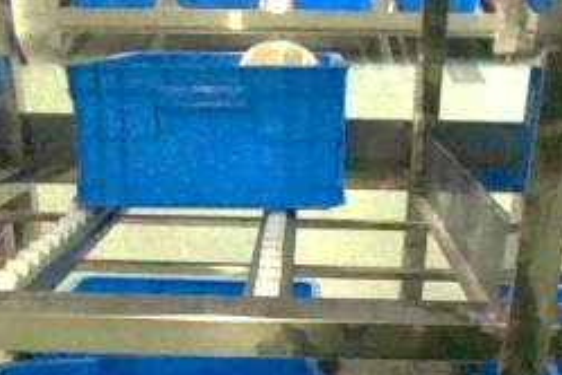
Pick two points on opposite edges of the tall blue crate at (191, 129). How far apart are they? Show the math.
Real size ≈ 29.5 cm
Edges: (77, 129), (344, 129)
Apparent size = 344 - 77 = 267 px
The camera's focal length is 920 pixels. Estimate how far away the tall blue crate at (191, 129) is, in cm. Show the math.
Distance from the camera = focal length * real size / apparent size = 920 * 29.5 / 267 = 101.6 cm
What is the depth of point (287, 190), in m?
1.03
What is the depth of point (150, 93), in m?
0.99
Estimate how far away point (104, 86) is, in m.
0.99
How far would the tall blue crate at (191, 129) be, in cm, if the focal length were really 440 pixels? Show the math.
Distance from the camera = focal length * real size / apparent size = 440 * 29.5 / 267 = 48.6 cm
